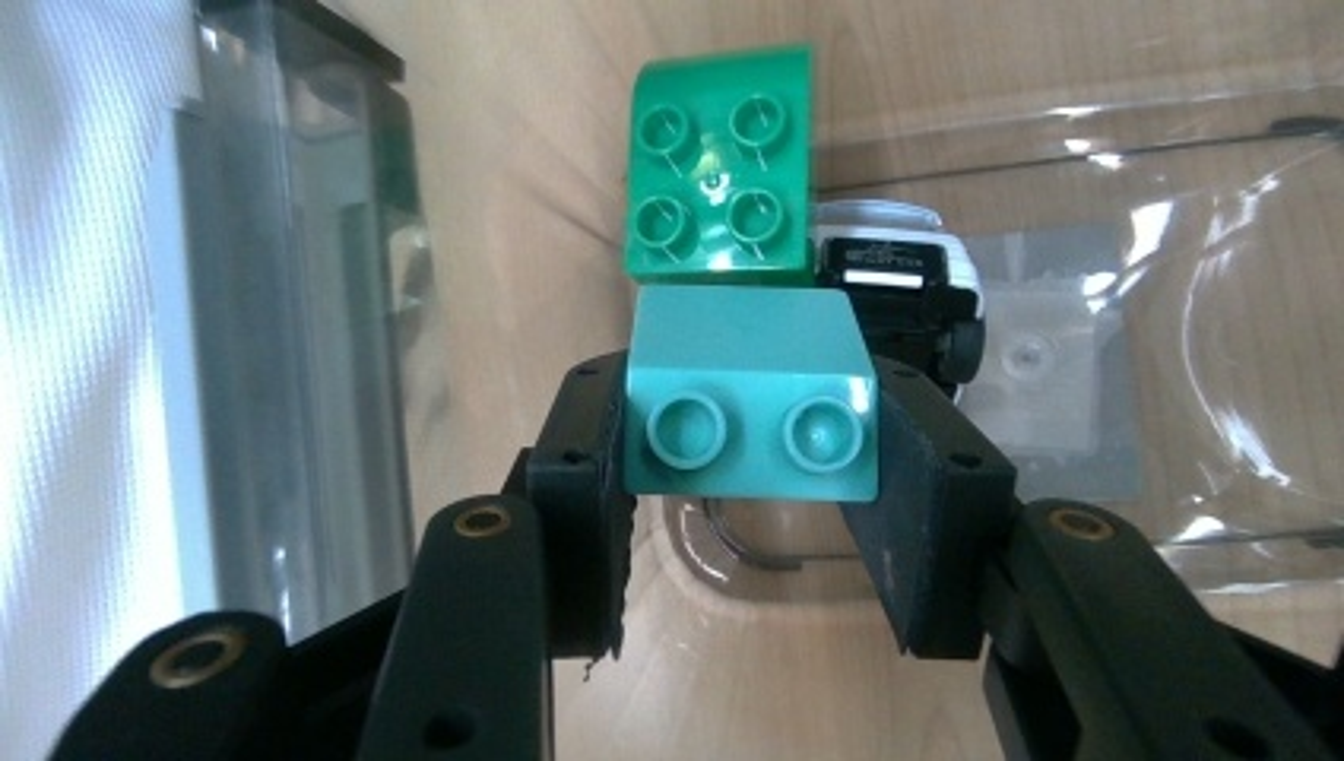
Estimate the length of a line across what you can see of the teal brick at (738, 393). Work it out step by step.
True size ≈ 3.3 cm
Opposite edges: (629, 393), (876, 393)
Size in the image = 876 − 629 = 247 px
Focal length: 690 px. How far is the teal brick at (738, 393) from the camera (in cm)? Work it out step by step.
Depth = focal length × true size ÷ size in the image = 690 × 3.3 ÷ 247 = 9.2 cm
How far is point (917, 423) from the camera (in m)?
0.082
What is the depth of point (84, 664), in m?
0.204
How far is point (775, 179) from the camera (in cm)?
11.5
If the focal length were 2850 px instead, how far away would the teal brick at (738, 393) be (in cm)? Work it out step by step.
Depth = focal length × true size ÷ size in the image = 2850 × 3.3 ÷ 247 = 38.1 cm
